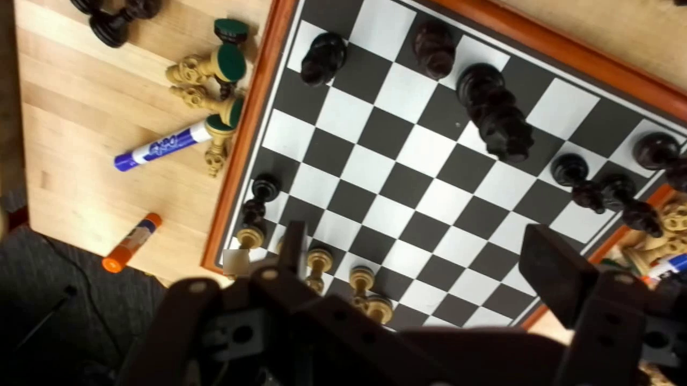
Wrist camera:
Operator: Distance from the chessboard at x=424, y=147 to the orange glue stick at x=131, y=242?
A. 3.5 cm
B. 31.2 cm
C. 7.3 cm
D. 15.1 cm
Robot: B. 31.2 cm
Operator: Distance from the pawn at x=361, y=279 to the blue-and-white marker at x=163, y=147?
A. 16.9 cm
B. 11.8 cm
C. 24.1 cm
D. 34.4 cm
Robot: C. 24.1 cm
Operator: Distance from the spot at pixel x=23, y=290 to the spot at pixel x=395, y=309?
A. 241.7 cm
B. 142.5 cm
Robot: A. 241.7 cm
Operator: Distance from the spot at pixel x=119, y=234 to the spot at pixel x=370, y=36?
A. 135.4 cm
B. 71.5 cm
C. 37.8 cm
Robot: C. 37.8 cm
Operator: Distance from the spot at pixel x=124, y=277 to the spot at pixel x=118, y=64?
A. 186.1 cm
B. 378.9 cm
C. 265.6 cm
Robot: A. 186.1 cm
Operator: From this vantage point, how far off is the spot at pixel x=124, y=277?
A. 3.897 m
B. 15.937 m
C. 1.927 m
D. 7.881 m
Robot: C. 1.927 m
